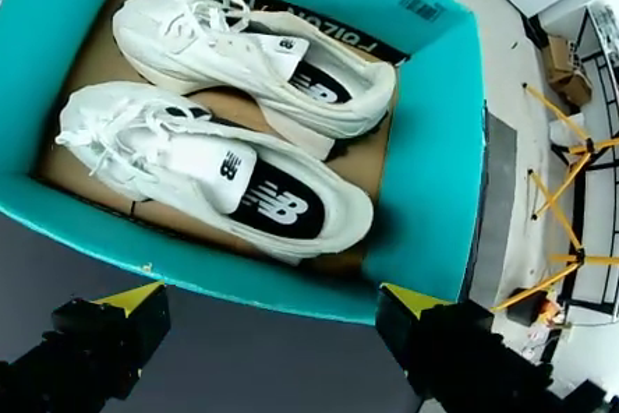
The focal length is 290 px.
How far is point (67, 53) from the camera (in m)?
0.249
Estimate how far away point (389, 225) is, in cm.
27.8
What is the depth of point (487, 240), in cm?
35.6
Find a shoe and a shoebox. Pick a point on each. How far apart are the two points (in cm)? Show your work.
Shoe: pixel (140, 137), depth ≈ 20.4 cm
Shoebox: pixel (45, 34), depth ≈ 19.7 cm
Difference in the image plane ≈ 17.0 cm
Depth difference = 20.4 - 19.7 = 0.7 cm
Distance = √(difference in the image plane² + depth difference²) = √(17.0² + 0.7²) = 17.0 cm
